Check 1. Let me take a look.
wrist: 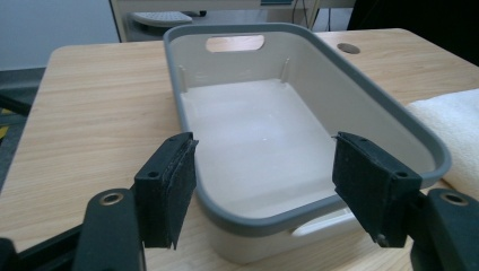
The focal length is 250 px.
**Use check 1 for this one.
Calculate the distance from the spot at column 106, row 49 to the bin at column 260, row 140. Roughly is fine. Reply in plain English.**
Just about 0.32 metres.

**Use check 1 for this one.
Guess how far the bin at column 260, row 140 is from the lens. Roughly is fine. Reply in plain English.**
Estimated at 0.29 metres.

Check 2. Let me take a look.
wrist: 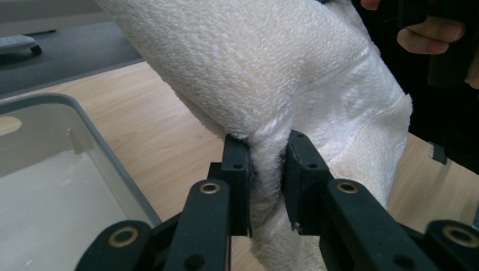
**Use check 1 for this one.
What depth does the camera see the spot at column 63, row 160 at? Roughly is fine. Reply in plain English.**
The camera is 0.25 metres from the spot at column 63, row 160.

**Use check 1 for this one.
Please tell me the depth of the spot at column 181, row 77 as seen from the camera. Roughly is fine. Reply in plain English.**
It's 0.33 metres away.

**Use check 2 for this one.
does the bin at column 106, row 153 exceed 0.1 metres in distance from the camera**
Yes.

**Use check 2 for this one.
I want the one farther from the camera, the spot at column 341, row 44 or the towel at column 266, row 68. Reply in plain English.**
The spot at column 341, row 44, by depth.

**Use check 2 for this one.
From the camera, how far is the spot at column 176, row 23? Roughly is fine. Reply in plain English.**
The depth is 0.07 metres.

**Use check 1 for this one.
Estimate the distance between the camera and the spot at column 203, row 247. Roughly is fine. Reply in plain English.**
The camera is 0.20 metres from the spot at column 203, row 247.

